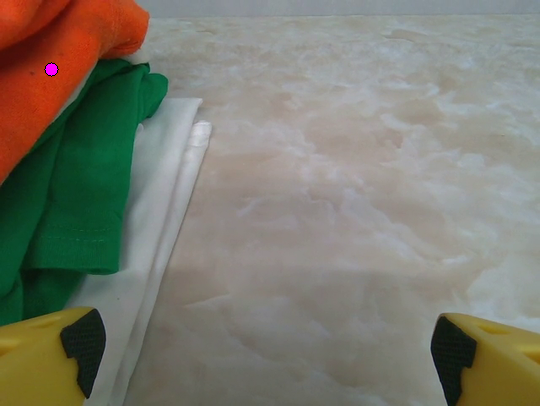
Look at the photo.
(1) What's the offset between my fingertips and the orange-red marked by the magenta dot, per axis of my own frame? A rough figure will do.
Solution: 3 in to the left, 3 in up, 3 in forward
